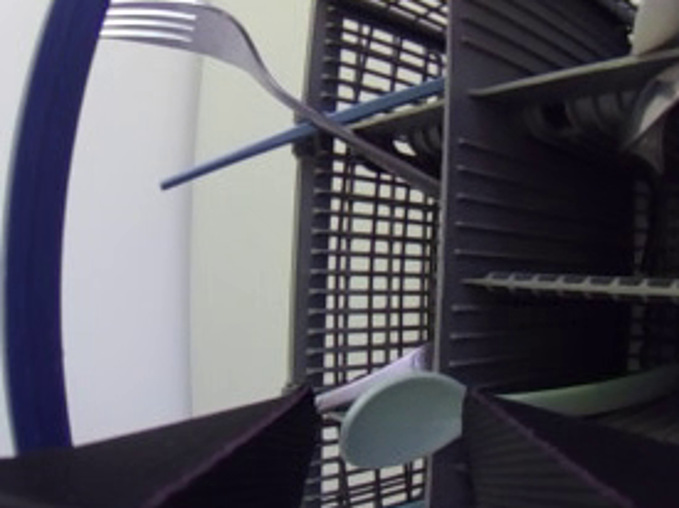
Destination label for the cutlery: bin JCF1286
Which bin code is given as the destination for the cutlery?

Bin JCF1286

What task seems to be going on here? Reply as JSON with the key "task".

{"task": "handling cutlery in a utensil basket"}

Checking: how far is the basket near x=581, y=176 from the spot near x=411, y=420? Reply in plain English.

The distance of the basket near x=581, y=176 from the spot near x=411, y=420 is about 9.8 centimetres.

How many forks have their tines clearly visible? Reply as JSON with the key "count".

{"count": 1}

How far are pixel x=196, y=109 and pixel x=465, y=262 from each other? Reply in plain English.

Pixel x=196, y=109 and pixel x=465, y=262 are 59.2 centimetres apart.

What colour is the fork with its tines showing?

The fork is silver.

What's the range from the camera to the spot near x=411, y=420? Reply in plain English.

Measured from the camera, the spot near x=411, y=420 is 12.4 centimetres away.

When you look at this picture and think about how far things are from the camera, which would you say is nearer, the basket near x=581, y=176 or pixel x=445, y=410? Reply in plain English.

Comparing the basket near x=581, y=176 and pixel x=445, y=410, the smaller distance from the camera belongs to pixel x=445, y=410.

